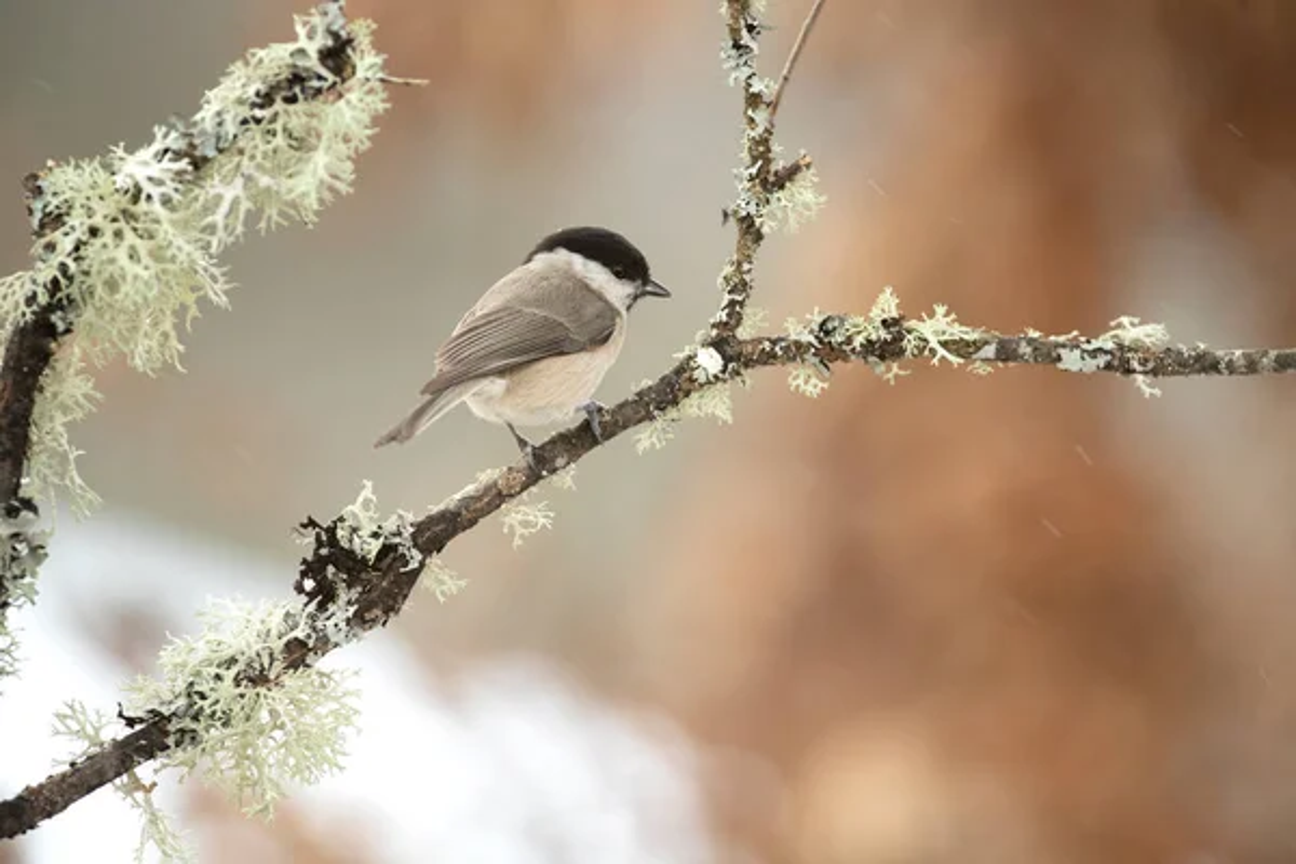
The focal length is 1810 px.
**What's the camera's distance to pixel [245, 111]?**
That's 43.4 cm.

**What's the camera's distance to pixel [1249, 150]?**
That's 78.3 cm.

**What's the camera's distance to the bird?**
That's 62.2 cm.

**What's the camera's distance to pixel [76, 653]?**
That's 82.3 cm.

